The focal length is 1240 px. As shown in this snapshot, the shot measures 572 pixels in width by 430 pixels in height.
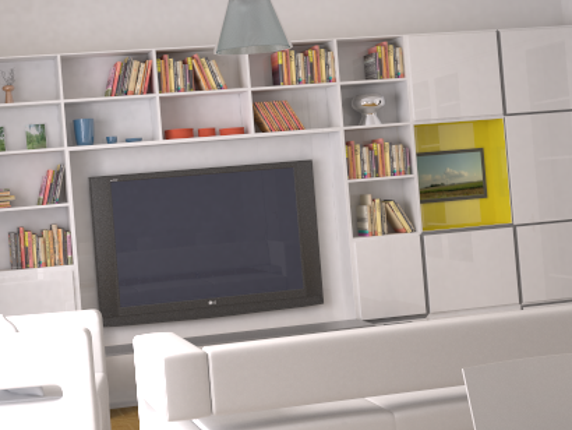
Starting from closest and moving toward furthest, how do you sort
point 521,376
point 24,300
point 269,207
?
point 521,376 → point 24,300 → point 269,207

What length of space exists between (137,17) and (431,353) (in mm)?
4685

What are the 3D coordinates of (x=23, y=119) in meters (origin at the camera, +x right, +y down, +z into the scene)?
(-1.87, -0.68, 8.70)

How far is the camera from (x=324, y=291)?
928 centimetres

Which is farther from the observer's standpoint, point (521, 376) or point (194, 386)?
point (194, 386)

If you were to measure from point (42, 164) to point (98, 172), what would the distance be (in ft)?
1.32

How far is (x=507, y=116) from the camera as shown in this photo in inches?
367

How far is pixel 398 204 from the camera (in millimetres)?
9204

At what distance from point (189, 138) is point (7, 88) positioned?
131 cm

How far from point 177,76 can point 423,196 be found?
6.99 ft

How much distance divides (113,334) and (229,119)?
177 centimetres

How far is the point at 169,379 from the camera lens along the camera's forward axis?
4.83m

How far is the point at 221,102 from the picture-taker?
29.7 feet

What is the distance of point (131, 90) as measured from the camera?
8661 millimetres

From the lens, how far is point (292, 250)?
9137mm

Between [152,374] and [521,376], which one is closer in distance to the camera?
[521,376]

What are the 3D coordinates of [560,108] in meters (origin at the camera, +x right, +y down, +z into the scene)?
(2.08, -0.81, 9.44)

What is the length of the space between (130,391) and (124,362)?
0.71 ft

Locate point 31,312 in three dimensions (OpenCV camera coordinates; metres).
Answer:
(-1.74, 0.66, 8.44)

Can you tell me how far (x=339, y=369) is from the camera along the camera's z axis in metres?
5.01

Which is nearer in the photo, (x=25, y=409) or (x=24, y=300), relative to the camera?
(x=25, y=409)

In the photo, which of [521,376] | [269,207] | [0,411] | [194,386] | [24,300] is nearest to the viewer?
[521,376]

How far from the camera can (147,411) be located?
546 cm
